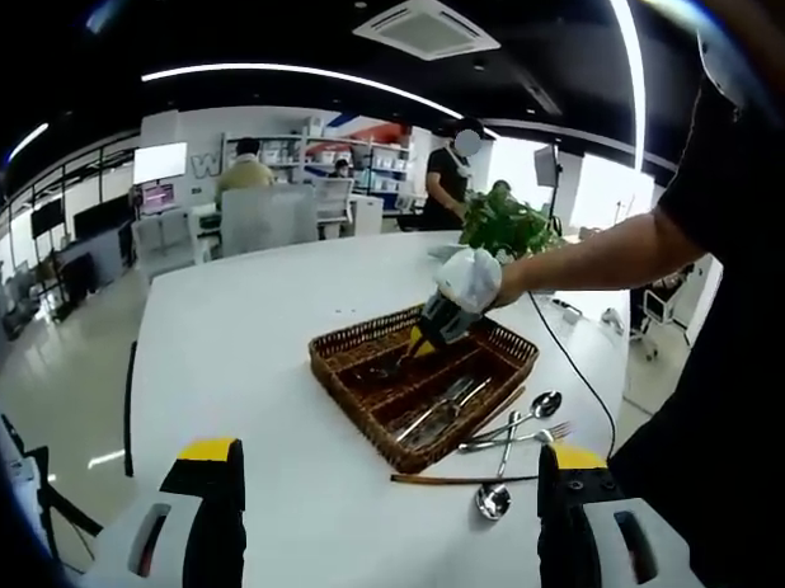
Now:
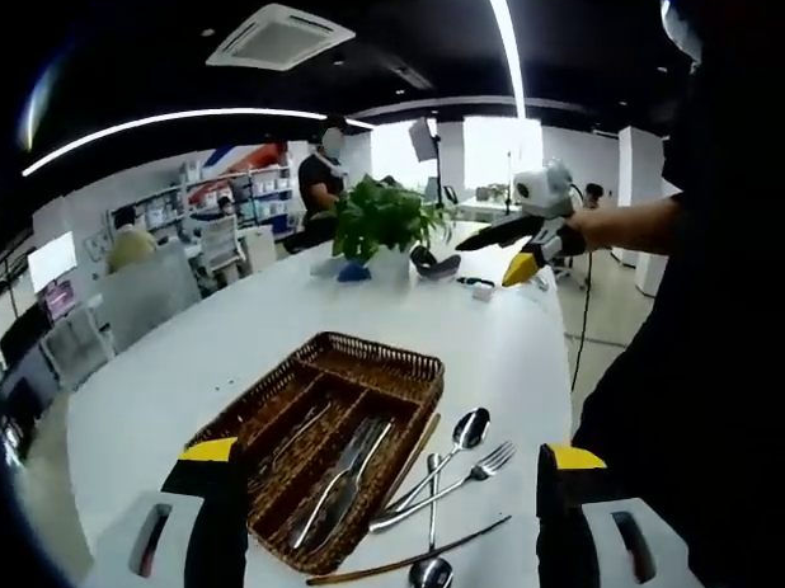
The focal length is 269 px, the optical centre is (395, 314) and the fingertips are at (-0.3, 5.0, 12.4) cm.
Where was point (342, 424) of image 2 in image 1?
[454, 367]
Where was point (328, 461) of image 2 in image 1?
[435, 390]
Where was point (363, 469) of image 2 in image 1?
[463, 403]
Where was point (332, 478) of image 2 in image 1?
[436, 402]
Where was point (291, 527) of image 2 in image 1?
[394, 428]
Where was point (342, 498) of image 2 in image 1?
[441, 419]
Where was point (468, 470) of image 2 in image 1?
[537, 431]
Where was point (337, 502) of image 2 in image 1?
[437, 420]
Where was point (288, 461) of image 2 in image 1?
[401, 381]
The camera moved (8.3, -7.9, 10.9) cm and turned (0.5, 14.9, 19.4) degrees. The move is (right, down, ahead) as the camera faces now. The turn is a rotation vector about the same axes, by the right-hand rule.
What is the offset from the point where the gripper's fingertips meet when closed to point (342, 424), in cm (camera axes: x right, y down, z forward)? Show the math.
Same point in image 1: (454, 367)
Lens distortion: too large to triangulate
Depth by eye ≈ 32.1 cm
Right of the camera ≈ -6.8 cm
Down from the camera ≈ 14.1 cm
Offset = (right, down, depth) − fingertips = (-6.8, 14.1, 32.1) − (-0.3, 5.0, 12.4) = (-6.5, 9.1, 19.7) cm
Would the fingertips close on that exact spot? no
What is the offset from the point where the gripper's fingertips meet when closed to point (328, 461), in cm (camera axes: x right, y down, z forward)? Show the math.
Same point in image 1: (435, 390)
Lens distortion: too large to triangulate
Depth by eye ≈ 29.5 cm
Right of the camera ≈ -8.4 cm
Down from the camera ≈ 18.5 cm
Offset = (right, down, depth) − fingertips = (-8.4, 18.5, 29.5) − (-0.3, 5.0, 12.4) = (-8.1, 13.5, 17.1) cm
Would the fingertips close on that exact spot? no
